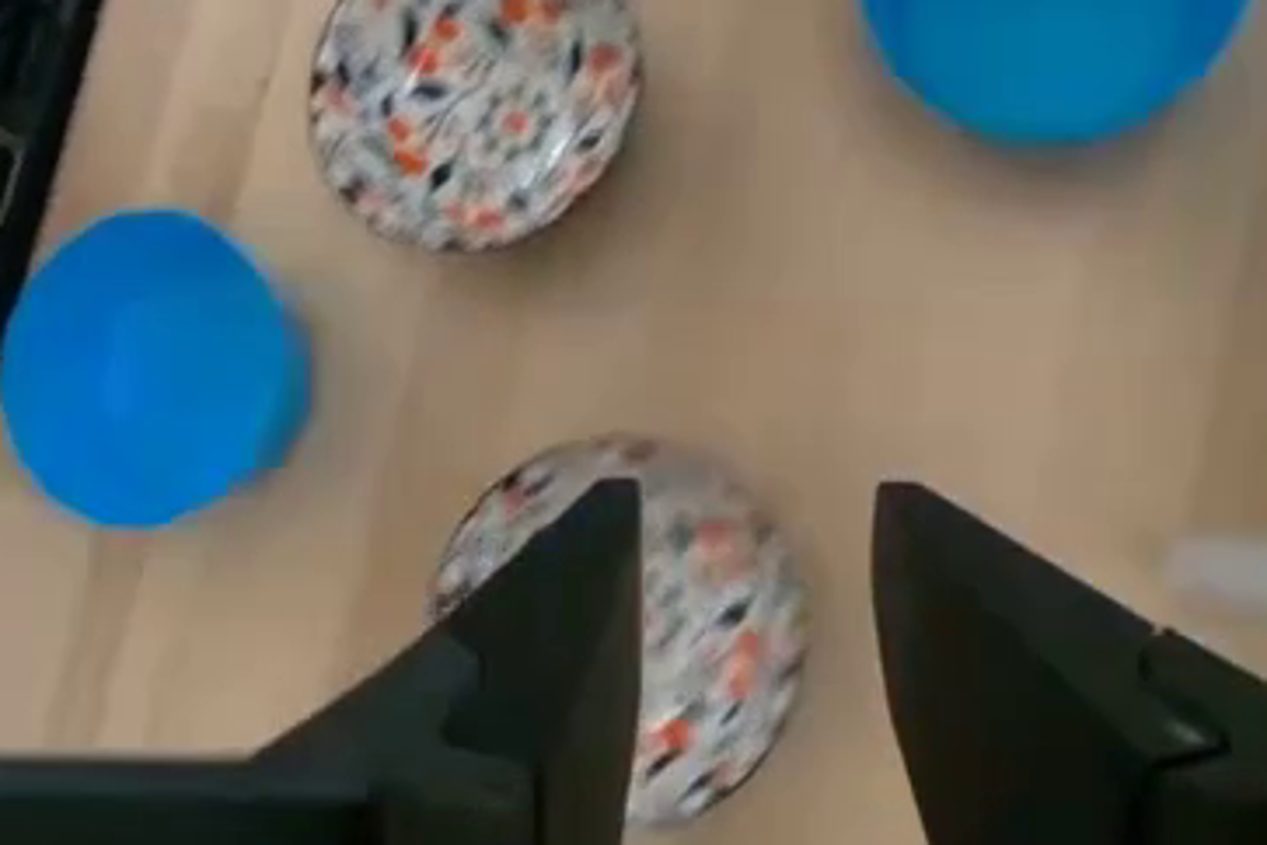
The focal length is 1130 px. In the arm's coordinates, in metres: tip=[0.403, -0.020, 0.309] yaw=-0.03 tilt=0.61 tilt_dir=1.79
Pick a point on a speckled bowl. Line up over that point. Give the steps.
Speckled bowl: pixel (717, 616)
Where the gripper would land: (821, 621)
Gap right in the image ~ -0.033 m
Gap up in the image ~ 0.001 m
Image right, in the arm's axes = (cos(yaw), sin(yaw)) = (cos(-0.03), sin(-0.03)) = (1.000, -0.030)
Image up, in the arm's axes = (-sin(yaw), cos(yaw)) = (0.030, 1.000)
Move = gap right * image right + gap up * image up = -0.033 * (1.000, -0.030) + 0.001 * (0.030, 1.000) = (-0.033, 0.002) m
Goal = tip + move = (0.403, -0.020) + (-0.033, 0.002) = (0.370, -0.018) m
Distance to move = sqrt((-0.033)**2 + 0.002**2) = 0.033 m
Lined up already (within 0.02 m)? 0.033 >= 0.02, so no
